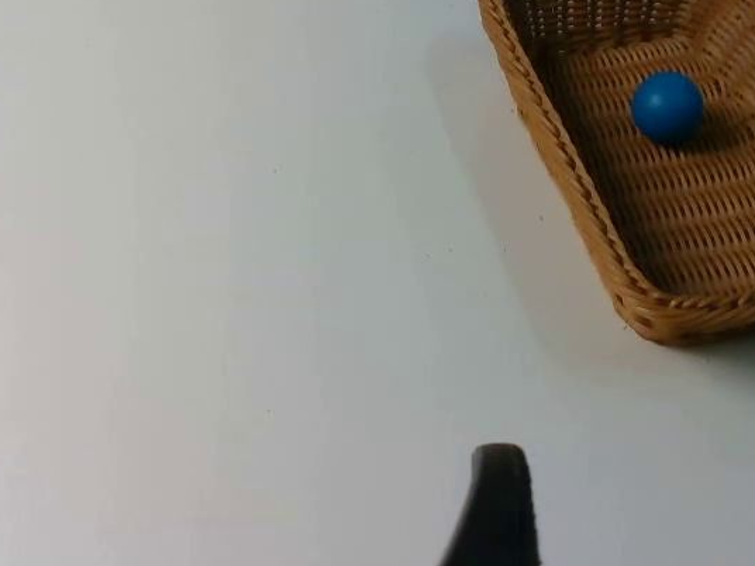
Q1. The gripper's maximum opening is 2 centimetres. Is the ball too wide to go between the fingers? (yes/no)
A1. yes

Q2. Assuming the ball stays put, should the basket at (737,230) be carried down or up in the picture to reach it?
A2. up

